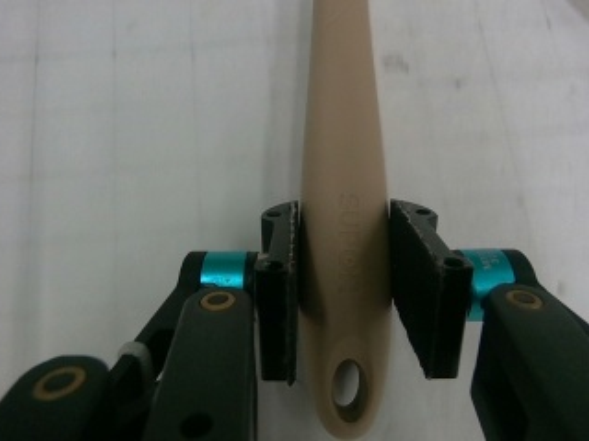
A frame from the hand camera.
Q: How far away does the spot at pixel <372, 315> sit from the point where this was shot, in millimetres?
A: About 83 mm.
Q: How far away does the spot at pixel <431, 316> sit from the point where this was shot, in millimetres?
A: About 71 mm.
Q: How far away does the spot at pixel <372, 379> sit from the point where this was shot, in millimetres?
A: About 82 mm.
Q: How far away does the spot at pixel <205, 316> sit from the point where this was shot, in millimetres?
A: About 63 mm.
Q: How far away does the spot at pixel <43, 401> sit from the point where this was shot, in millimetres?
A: About 49 mm.
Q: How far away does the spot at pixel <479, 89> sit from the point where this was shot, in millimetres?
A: About 126 mm.
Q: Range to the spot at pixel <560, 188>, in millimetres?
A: About 119 mm.
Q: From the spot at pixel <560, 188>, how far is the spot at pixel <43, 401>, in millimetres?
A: About 135 mm.
